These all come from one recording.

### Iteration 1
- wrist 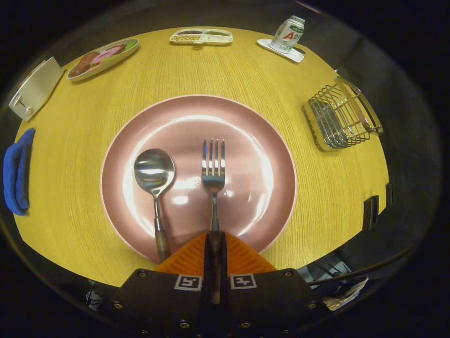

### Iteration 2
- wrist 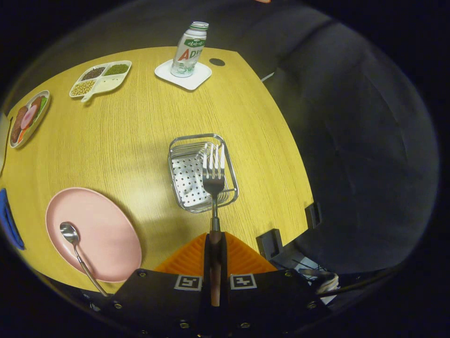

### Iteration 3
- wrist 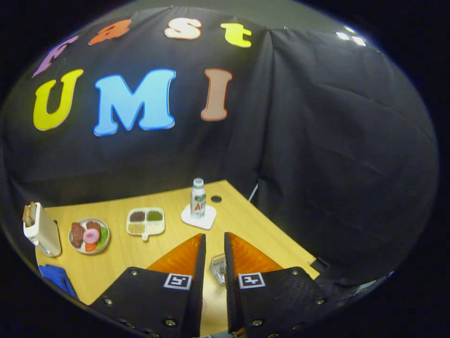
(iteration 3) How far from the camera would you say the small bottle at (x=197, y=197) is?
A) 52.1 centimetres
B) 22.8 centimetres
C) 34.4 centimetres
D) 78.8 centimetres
A
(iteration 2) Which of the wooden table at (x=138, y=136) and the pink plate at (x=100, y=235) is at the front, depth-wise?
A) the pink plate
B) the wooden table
A
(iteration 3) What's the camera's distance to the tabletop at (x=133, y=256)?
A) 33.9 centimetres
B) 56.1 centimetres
A
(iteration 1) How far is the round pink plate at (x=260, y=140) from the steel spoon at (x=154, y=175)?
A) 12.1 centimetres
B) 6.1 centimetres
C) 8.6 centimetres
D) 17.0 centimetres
A
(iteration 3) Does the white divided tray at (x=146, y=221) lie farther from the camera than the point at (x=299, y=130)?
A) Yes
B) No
B
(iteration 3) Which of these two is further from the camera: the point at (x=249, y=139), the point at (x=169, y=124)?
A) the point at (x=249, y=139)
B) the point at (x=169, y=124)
A
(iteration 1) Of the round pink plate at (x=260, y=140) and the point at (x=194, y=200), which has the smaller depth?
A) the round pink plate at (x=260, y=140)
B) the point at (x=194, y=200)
B
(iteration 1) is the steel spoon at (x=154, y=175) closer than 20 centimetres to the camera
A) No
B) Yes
B
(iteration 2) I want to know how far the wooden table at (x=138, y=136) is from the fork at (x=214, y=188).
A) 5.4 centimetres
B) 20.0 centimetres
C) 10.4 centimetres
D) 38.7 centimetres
B
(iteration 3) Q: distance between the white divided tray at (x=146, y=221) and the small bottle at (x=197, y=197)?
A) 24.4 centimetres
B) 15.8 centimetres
A
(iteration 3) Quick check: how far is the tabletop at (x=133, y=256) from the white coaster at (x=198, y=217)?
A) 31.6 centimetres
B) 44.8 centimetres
A
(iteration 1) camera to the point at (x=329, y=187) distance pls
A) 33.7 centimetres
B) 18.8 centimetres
B
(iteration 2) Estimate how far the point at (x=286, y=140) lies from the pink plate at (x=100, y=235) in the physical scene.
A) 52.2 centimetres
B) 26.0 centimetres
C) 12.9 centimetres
A
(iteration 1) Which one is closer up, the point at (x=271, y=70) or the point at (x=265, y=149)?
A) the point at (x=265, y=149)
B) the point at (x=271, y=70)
A
